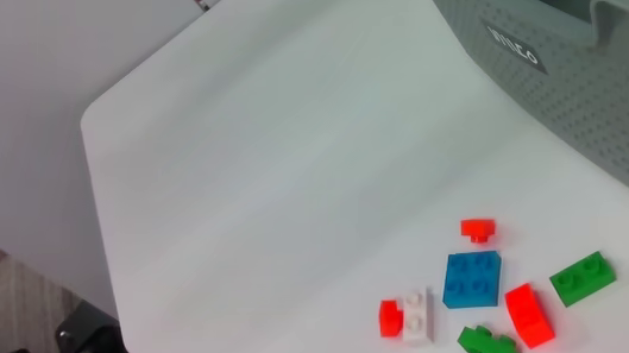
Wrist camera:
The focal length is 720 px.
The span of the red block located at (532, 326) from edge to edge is 1.6 cm.
